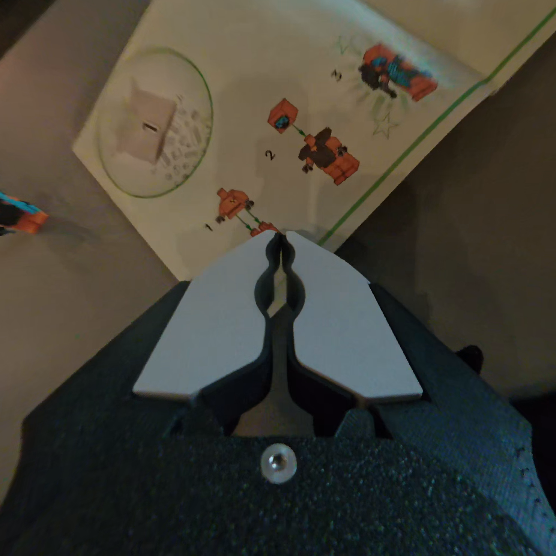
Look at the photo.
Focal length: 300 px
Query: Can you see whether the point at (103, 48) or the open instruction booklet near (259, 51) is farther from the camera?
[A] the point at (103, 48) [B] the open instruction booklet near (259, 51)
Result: [A] the point at (103, 48)
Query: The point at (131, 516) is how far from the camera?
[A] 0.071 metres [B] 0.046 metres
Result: [B] 0.046 metres
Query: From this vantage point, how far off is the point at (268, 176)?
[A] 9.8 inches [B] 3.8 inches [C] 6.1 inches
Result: [C] 6.1 inches
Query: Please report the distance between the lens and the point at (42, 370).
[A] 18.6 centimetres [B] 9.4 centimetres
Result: [A] 18.6 centimetres
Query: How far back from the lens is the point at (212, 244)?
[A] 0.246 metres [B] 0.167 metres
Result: [B] 0.167 metres
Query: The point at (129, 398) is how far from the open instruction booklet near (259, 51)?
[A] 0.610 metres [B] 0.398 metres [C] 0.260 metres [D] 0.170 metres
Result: [D] 0.170 metres
